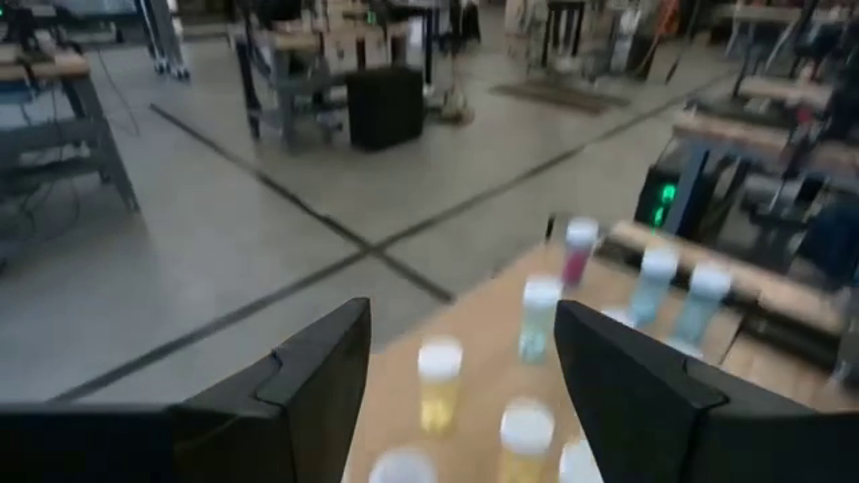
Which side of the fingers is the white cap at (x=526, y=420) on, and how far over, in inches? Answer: 1.5 in to the right
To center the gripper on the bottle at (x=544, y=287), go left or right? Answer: right
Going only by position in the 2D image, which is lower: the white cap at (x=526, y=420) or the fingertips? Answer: the white cap at (x=526, y=420)
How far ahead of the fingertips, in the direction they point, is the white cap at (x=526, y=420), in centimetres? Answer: about 8.6 cm
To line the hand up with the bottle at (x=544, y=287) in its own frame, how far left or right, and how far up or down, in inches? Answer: 2.8 in to the right, 3.3 in down
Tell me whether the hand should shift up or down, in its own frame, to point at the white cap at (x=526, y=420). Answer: down
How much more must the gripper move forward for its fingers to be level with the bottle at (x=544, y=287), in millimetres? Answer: about 195 mm
